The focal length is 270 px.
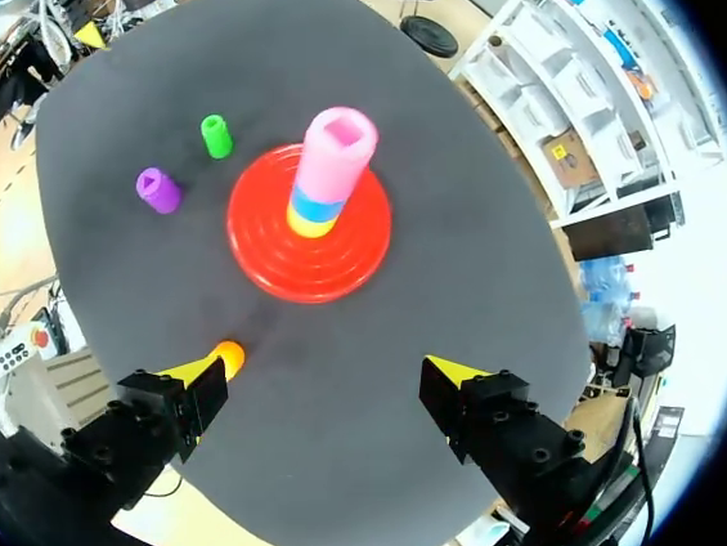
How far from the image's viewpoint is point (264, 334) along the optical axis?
0.258 m

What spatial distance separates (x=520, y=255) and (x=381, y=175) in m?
0.241

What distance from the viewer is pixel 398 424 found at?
0.944 feet

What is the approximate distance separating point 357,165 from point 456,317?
24.9cm

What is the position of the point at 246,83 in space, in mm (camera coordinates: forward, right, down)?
(272, -148, -254)

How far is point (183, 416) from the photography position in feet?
0.198

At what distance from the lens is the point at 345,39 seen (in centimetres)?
32.2

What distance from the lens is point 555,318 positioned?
38.1cm

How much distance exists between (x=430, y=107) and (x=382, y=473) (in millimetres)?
508

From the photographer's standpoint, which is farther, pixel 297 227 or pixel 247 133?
pixel 247 133

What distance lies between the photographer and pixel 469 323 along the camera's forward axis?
0.326 m

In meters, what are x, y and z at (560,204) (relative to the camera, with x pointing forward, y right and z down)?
(1.183, 1.105, -0.364)

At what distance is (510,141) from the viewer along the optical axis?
1.244 m

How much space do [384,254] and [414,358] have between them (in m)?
0.126

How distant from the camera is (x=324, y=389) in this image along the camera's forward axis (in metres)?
0.270

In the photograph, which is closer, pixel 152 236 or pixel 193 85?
pixel 152 236
